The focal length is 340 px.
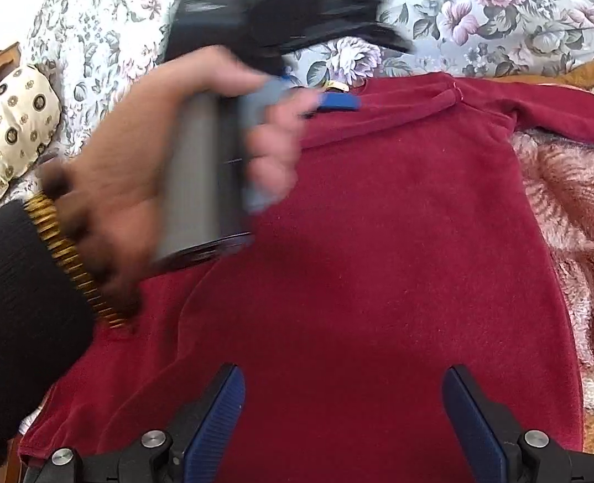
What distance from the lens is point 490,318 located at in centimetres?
14.0

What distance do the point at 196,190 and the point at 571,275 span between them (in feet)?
0.63

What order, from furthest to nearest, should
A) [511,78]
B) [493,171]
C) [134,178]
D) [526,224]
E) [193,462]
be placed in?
[511,78], [493,171], [526,224], [134,178], [193,462]

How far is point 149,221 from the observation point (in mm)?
124

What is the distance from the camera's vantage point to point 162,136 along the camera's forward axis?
0.428ft

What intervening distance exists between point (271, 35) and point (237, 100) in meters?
0.05

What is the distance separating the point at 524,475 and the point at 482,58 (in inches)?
19.44

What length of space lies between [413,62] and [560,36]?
22.8cm

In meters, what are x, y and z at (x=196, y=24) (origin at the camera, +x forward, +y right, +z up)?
(0.133, -0.050, 0.103)

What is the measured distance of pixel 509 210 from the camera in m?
0.18

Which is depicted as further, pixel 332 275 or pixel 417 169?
pixel 417 169

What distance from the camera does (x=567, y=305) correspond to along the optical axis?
0.436 ft

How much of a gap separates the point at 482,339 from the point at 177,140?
0.16 meters

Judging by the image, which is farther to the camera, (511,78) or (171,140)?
(511,78)

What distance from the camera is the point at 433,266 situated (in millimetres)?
172

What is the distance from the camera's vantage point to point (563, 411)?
0.308ft

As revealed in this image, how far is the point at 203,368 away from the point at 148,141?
0.342 ft

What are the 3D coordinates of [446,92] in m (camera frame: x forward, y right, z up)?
(0.293, 0.142, 0.152)

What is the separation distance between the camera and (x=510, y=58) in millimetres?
357

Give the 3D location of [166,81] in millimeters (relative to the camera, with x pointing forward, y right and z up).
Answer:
(131, -59, 71)

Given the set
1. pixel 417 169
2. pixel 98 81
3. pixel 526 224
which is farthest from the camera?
pixel 98 81

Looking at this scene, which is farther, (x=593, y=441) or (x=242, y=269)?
(x=242, y=269)

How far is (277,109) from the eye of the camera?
16.1 cm
